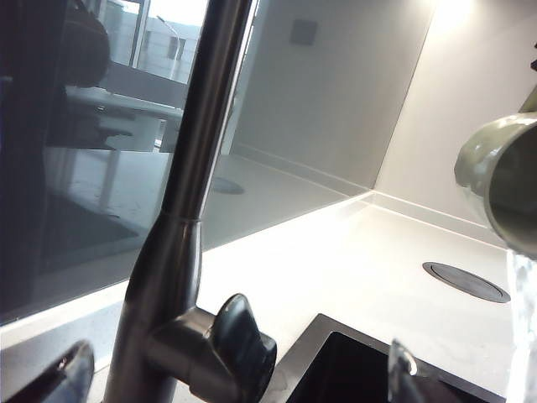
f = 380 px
<question>Left of the end effector or right of it, where's the faucet at pixel (170, 340)?</question>
<answer>left</answer>
<question>Along the gripper's pointing direction, how far is the fingertip plane from the faucet at pixel (170, 340), in inches? No need to be exact.</question>
<answer>3</answer>
